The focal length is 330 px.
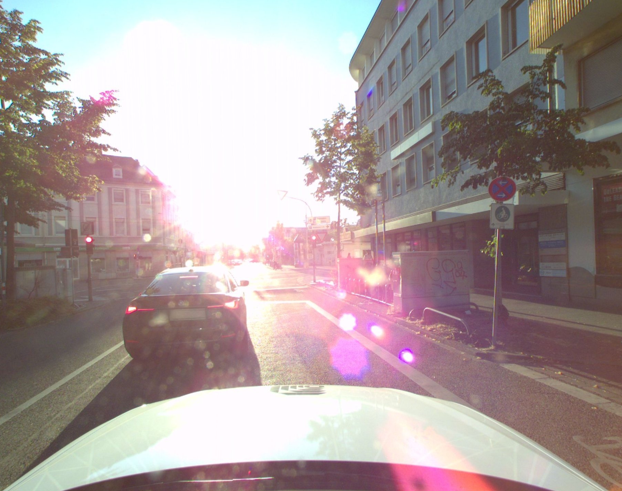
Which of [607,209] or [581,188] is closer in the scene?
[607,209]

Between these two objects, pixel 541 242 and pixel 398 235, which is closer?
pixel 541 242

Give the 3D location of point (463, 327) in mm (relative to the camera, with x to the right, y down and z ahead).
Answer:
(2981, 1604, 6680)

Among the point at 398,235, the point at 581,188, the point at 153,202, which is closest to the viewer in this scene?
the point at 581,188

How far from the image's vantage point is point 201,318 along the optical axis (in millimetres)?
4592

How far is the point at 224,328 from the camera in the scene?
15.1ft

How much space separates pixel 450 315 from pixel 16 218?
13601mm

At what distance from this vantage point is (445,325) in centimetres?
697

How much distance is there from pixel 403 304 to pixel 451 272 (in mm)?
1624

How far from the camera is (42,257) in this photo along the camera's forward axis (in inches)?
1320

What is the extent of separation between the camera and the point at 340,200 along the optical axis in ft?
53.1

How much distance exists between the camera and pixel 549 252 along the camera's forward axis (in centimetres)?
1030

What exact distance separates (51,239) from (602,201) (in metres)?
43.3

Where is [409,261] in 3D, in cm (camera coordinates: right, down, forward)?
(257, 44, 900)

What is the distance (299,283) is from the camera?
21.8m

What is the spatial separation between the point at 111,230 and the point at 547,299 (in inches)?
1605

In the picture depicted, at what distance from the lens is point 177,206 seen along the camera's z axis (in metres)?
50.2

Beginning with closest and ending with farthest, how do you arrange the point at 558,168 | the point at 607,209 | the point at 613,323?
the point at 558,168
the point at 613,323
the point at 607,209

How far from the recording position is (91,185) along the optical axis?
33.5 feet

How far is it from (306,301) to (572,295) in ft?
26.2

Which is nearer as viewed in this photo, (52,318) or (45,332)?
(45,332)

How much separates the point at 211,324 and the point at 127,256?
3880 centimetres

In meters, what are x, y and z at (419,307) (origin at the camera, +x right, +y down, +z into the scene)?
(2.66, 1.52, 8.36)
